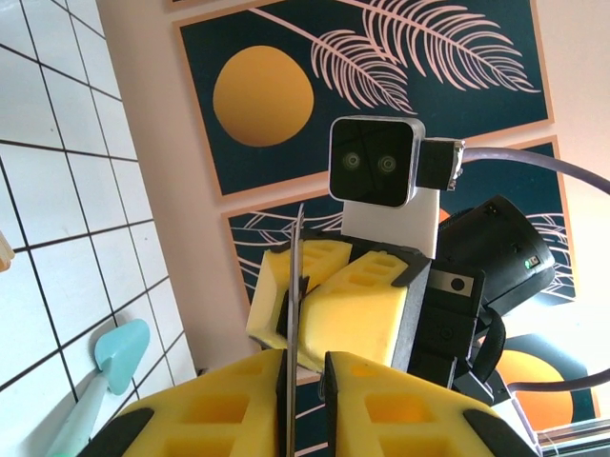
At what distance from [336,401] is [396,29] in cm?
73.3

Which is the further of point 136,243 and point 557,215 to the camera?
point 557,215

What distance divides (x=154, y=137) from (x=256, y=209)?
0.225 meters

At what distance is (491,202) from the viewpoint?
0.246m

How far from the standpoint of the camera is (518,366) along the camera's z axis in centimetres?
76.6

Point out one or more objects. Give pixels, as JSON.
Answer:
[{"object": "credit card", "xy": [294, 305]}]

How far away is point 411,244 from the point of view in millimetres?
197

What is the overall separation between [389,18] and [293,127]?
0.841ft

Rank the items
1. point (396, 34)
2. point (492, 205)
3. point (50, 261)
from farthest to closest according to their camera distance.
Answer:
1. point (396, 34)
2. point (50, 261)
3. point (492, 205)

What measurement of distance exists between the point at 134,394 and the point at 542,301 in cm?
73.9

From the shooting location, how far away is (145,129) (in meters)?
0.677

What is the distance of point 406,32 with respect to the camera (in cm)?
66.8

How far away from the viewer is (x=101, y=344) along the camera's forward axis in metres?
0.407

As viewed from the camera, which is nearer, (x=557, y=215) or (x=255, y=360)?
(x=255, y=360)

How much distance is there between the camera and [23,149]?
0.368 meters

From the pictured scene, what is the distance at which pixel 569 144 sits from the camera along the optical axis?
0.685 metres

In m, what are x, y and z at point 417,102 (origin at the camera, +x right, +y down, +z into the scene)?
(0.208, -0.233, 0.679)

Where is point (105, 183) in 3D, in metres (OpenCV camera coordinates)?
(-0.268, -0.064, 0.507)
